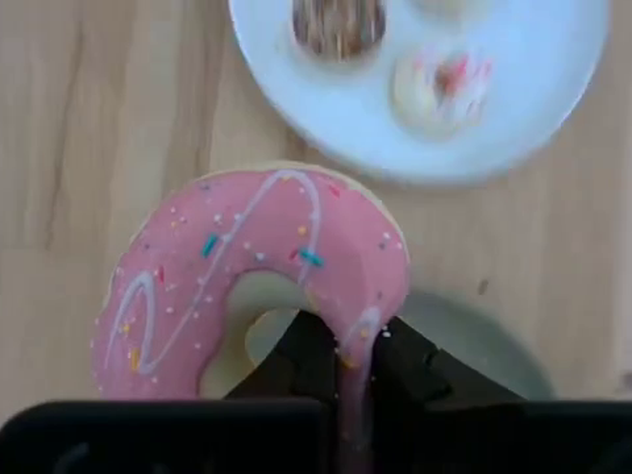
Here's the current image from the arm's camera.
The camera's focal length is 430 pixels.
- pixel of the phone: not in this picture
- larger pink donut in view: yes
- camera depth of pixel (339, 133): 9 inches
